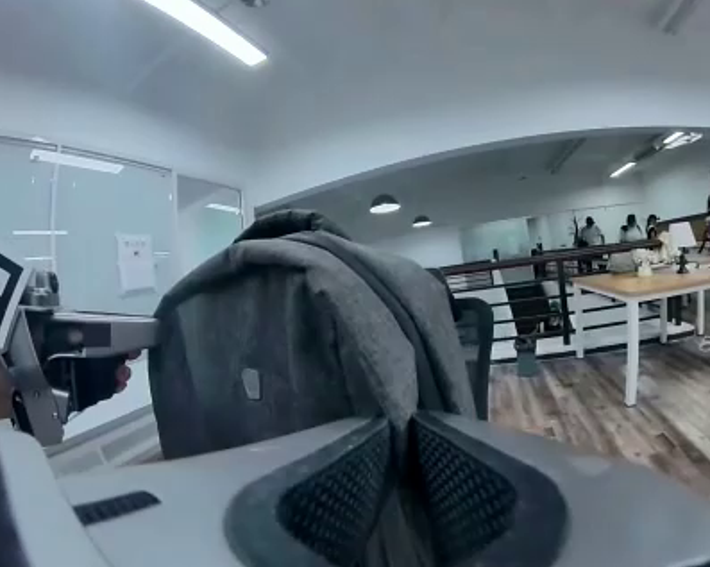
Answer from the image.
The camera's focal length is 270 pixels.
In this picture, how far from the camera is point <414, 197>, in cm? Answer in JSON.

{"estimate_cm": 493.4}

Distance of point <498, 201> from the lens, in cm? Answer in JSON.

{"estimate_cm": 424.0}

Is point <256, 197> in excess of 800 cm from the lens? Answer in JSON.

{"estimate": false}

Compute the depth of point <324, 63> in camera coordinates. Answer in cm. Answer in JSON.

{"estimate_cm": 266.9}

